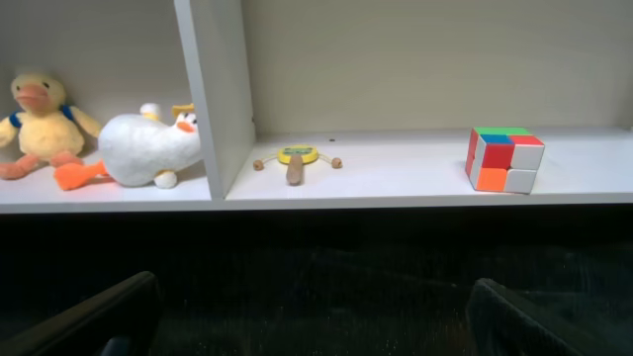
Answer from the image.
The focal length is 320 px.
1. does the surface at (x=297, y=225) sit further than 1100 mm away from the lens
nope
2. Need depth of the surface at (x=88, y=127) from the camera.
429 mm
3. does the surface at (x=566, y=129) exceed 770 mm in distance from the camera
nope
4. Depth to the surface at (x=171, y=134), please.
329 mm
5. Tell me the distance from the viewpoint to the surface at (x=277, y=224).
437 mm
